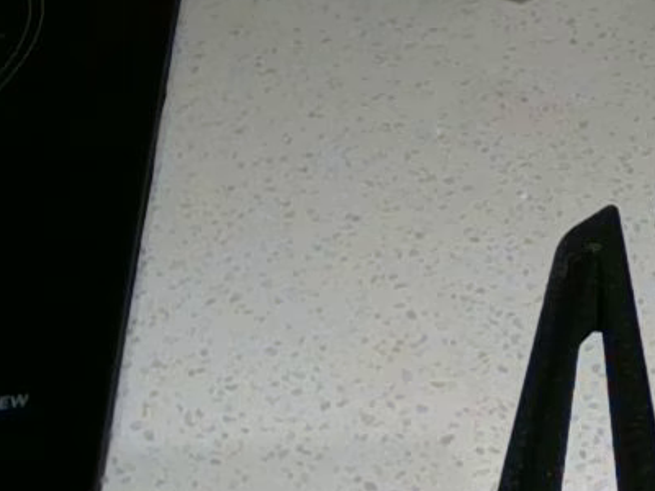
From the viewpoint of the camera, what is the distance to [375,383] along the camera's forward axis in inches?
14.37

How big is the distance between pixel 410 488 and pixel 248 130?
0.187 m

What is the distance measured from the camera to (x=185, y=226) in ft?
1.416

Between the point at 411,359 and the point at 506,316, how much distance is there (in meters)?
0.037

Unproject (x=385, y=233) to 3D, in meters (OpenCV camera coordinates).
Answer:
(0.023, -0.005, 0.409)

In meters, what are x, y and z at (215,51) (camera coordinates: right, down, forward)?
(-0.048, -0.087, 0.503)

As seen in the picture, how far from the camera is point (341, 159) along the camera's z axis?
440 mm

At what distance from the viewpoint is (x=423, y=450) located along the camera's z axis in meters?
0.344

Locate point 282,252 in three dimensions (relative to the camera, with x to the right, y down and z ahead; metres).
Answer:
(-0.015, 0.003, 0.413)

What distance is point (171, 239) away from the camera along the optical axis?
0.428 metres

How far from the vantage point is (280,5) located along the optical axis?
0.518m

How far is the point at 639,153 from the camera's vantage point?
412mm

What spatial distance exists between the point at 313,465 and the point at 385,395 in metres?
0.034

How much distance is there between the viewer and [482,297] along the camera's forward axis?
1.244 feet

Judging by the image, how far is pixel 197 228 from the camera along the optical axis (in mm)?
429

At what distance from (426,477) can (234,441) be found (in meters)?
0.066
